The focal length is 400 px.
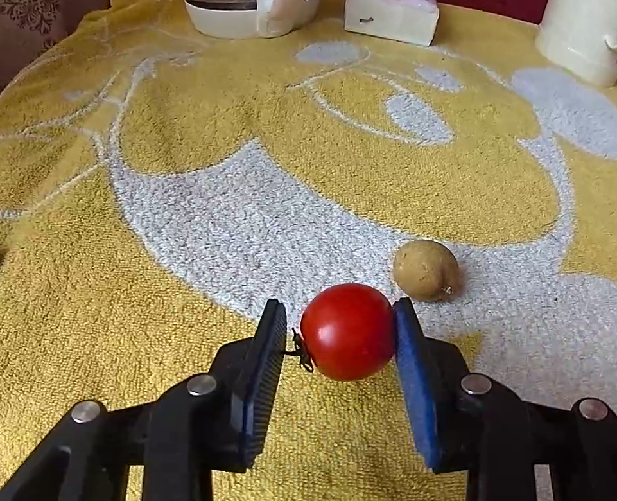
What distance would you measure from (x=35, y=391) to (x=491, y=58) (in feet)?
1.463

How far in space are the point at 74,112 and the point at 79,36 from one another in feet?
0.412

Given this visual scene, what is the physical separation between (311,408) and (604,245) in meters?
0.193

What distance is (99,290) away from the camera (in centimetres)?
16.5

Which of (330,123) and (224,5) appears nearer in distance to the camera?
(330,123)

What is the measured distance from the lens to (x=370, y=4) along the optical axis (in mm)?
325

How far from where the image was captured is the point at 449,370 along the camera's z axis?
8.3 centimetres

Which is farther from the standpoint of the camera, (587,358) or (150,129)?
(150,129)

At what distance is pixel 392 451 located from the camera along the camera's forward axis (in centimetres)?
12.8

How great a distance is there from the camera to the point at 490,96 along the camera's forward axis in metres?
0.277

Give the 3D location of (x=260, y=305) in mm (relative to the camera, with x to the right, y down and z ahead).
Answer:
(-21, 23, 166)

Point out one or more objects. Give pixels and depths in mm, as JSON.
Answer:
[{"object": "red tomato", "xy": [347, 331], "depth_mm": 107}, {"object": "brown kiwi", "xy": [426, 270], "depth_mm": 154}]

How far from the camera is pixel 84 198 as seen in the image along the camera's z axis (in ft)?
0.642

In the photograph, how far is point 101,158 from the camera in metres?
0.215

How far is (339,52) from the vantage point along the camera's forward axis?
12.44 inches

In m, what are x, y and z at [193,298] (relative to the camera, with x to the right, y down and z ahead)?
(-0.050, 0.021, 0.167)

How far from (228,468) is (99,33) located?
40.4cm

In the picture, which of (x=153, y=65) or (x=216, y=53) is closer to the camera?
(x=153, y=65)
